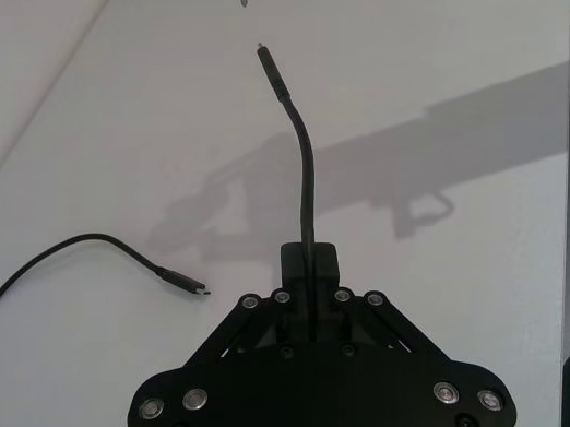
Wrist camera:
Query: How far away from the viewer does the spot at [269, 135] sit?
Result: 34.1 centimetres.
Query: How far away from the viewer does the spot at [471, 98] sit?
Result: 32.1 centimetres.
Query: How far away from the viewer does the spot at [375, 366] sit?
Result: 10.6 centimetres.
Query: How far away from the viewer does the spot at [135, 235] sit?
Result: 30.9 centimetres.
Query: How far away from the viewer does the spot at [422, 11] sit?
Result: 39.5 centimetres.
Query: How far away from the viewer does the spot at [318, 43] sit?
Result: 40.1 centimetres.
